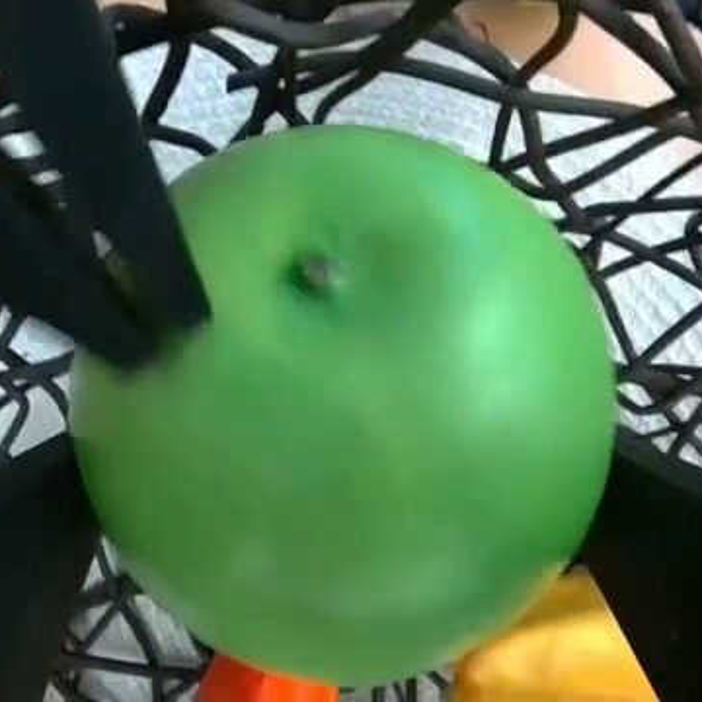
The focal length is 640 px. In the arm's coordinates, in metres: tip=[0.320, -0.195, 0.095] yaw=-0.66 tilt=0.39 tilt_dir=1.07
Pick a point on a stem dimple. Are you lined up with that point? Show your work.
Stem dimple: pixel (312, 273)
Spot straight below the gripper: (352, 461)
Error right in the picture ≈ -0.006 m
Error up in the picture ≈ 0.027 m
Picture right, in the arm's axes = (cos(yaw), sin(yaw)) = (cos(-0.66), sin(-0.66)) = (0.790, -0.613)
Picture up, in the arm's axes = (-sin(yaw), cos(yaw)) = (0.613, 0.790)
Move = error right × picture right + error up × picture up = -0.006 × (0.790, -0.613) + 0.027 × (0.613, 0.790) = (0.012, 0.025) m
New position = tip + move = (0.320, -0.195) + (0.012, 0.025) = (0.332, -0.170) m
Distance to move = √(0.012² + 0.025²) = 0.028 m
Lined up (within 0.02 m)? 0.028 ≥ 0.02, so no
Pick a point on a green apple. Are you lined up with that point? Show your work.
Green apple: pixel (340, 390)
Spot straight below the gripper: (352, 461)
Error right in the picture ≈ -0.003 m
Error up in the picture ≈ 0.013 m
Picture right, in the arm's axes = (cos(yaw), sin(yaw)) = (cos(-0.66), sin(-0.66)) = (0.790, -0.613)
Picture up, in the arm's axes = (-sin(yaw), cos(yaw)) = (0.613, 0.790)
Move = error right × picture right + error up × picture up = -0.003 × (0.790, -0.613) + 0.013 × (0.613, 0.790) = (0.006, 0.012) m
New position = tip + move = (0.320, -0.195) + (0.006, 0.012) = (0.326, -0.183) m
Distance to move = √(0.006² + 0.012²) = 0.013 m
Lined up (within 0.02 m)? 0.013 < 0.02, so yes
